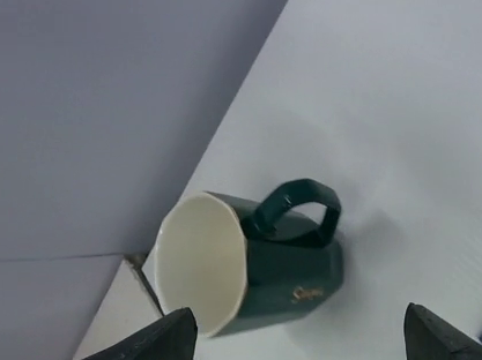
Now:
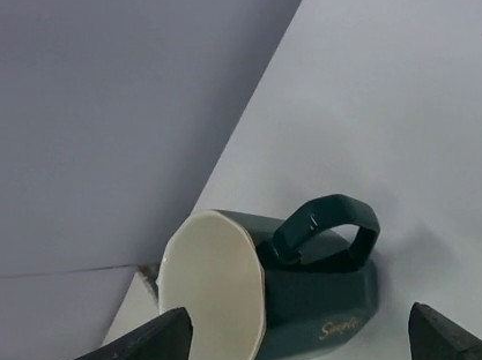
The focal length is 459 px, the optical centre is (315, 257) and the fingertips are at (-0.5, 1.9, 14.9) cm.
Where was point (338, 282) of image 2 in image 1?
[307, 255]
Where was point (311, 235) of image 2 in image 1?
[285, 211]
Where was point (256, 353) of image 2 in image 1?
[238, 310]
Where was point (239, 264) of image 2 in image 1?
[225, 236]
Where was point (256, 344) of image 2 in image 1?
[238, 302]
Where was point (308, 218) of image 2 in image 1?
[282, 198]
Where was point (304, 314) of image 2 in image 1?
[278, 279]
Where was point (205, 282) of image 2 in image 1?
[195, 251]
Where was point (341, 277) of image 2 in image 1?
[310, 252]
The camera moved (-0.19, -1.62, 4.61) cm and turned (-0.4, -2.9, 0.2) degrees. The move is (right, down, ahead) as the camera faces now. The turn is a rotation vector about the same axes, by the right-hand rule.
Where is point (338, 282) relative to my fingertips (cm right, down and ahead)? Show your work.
In image 1: (307, 255)
Lens distortion: small
With the camera's turn undone = (307, 255) rotated by (0.4, 2.9, -0.2) degrees = (330, 252)
Disparity in y = 252 − 282 = -30 px
Pixels from centre = 252 − 257 = -5 px
Depth = (focal length × move down − pixels from centre × move ahead) / disparity = (459 × (-1.62) − (-5) × 4.61) / (-30) = (-743.58 − (-23.05)) / (-30) = -720.53 / (-30) = 24.0 cm
Right of the camera = (x − centre x) × depth / focal length = (338 − 315) × 24.0 / 459 = 1.2 cm
Down from the camera = (y − centre y) × depth / focal length = (282 − 257) × 24.0 / 459 = 1.3 cm
From the fingertips = (right, down, depth) − fingertips = (1.2, 1.3, 24.0) − (-0.5, 1.9, 14.9) = (1.7, -0.6, 9.1) cm
Is that point where the fingertips would close? no
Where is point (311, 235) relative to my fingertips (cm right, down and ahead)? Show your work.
In image 1: (285, 211)
Lens distortion: small
With the camera's turn undone = (285, 211) rotated by (0.4, 2.9, -0.2) degrees = (308, 208)
Disparity in y = 208 − 235 = -27 px
Pixels from centre = 208 − 257 = -49 px
Depth = (focal length × move down − pixels from centre × move ahead) / disparity = (459 × (-1.62) − (-49) × 4.61) / (-27) = (-743.58 − (-225.89)) / (-27) = -517.69 / (-27) = 19.2 cm
Right of the camera = (x − centre x) × depth / focal length = (311 − 315) × 19.2 / 459 = -0.2 cm
Down from the camera = (y − centre y) × depth / focal length = (235 − 257) × 19.2 / 459 = -0.9 cm
From the fingertips = (right, down, depth) − fingertips = (-0.2, -0.9, 19.2) − (-0.5, 1.9, 14.9) = (0.3, -2.8, 4.3) cm
Is that point where the fingertips would close? no
